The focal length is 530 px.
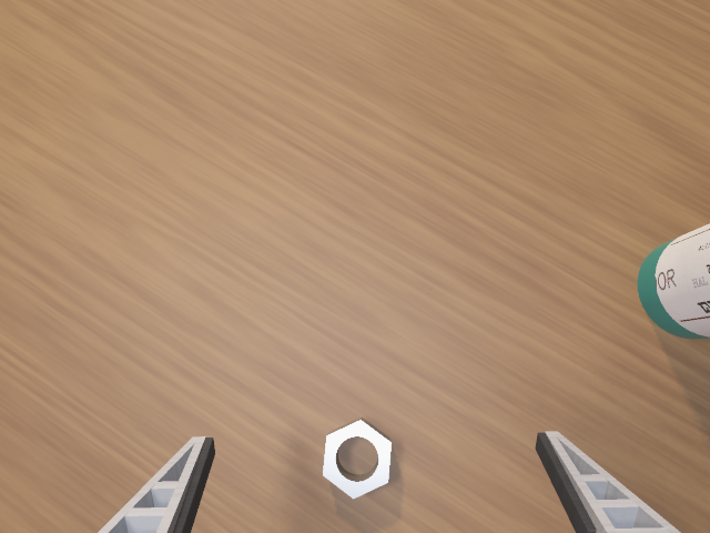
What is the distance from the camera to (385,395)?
22.3cm

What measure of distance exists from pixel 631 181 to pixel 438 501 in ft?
0.534

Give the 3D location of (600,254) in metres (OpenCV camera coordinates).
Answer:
(0.108, -0.005, 0.231)

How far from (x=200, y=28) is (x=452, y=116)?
0.131 m

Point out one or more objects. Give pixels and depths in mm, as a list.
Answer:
- nut (346, 478): 206 mm

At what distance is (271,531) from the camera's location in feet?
0.706

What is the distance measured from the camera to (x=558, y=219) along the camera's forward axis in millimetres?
235

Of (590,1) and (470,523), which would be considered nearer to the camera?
(470,523)

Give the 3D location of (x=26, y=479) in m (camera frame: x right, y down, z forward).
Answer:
(-0.139, 0.090, 0.223)

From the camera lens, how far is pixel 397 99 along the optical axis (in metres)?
0.249

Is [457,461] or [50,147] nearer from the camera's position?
[457,461]

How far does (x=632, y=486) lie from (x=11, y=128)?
0.320 meters

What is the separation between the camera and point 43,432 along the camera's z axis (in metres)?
0.226

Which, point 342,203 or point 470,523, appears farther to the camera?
point 342,203

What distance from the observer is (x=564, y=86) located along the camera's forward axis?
247 millimetres

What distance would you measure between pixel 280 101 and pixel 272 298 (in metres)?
0.094

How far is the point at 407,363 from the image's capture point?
0.226 m

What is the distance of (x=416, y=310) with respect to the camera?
0.230 m
